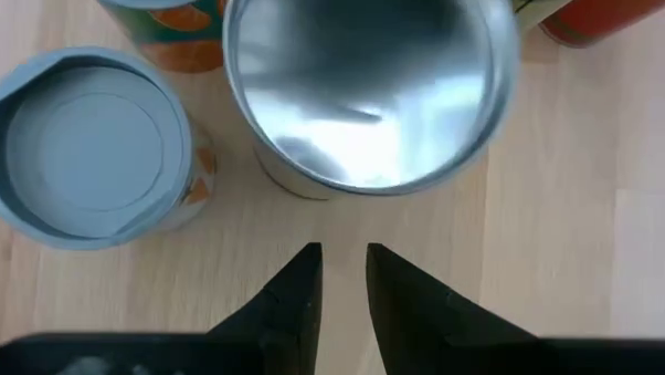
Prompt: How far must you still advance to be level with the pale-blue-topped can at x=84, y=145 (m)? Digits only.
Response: 0.020

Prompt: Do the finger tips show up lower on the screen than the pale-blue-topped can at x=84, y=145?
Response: yes

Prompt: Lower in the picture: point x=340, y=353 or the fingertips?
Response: point x=340, y=353

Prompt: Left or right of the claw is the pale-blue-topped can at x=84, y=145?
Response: left

